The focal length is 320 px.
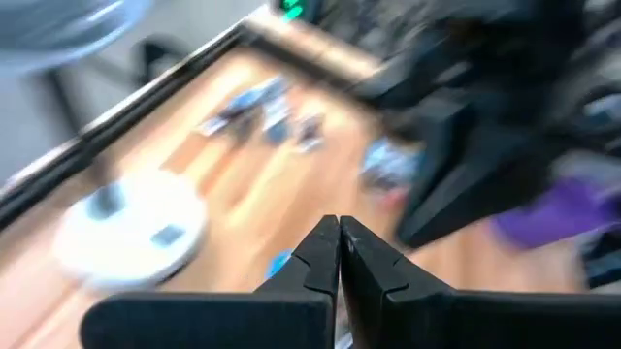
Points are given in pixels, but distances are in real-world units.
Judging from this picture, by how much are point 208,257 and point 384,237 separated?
0.246 m

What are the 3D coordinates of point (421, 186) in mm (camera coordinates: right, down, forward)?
(58, 5, 168)

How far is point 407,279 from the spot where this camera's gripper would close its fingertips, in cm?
4.7

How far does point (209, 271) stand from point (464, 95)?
12.20 inches

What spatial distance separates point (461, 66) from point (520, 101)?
3.7cm

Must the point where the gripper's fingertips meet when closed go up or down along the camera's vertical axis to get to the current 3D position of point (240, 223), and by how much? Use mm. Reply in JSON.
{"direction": "down", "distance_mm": 40}

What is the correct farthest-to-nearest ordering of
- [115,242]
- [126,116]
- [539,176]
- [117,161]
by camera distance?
1. [126,116]
2. [117,161]
3. [115,242]
4. [539,176]

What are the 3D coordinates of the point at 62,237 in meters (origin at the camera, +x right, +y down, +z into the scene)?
(-0.264, 0.064, 0.328)

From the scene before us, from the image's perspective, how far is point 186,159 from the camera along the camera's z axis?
43.5 cm

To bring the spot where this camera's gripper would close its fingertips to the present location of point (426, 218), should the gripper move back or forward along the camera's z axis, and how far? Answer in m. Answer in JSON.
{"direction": "forward", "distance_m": 0.048}

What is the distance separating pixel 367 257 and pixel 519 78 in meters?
0.142

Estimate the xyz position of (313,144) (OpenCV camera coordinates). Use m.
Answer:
(0.002, -0.054, 0.530)

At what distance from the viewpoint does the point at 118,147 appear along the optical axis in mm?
412

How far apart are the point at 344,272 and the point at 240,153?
0.402 meters

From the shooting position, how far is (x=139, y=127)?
1.451 feet

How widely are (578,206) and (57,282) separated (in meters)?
0.715

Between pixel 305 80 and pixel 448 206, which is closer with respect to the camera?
pixel 448 206

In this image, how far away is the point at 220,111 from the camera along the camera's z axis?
0.510m

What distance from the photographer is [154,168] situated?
41.2cm

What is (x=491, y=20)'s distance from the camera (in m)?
0.140

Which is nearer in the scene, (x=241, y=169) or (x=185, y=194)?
(x=185, y=194)

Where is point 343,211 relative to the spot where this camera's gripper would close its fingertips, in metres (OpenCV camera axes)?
(0.035, 0.032, 0.356)

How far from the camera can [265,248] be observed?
39.3 cm

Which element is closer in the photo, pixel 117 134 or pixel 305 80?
pixel 117 134

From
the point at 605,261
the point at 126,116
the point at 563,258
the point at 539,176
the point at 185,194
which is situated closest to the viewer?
the point at 539,176

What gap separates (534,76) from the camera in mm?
154

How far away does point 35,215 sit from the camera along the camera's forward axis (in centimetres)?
33.2
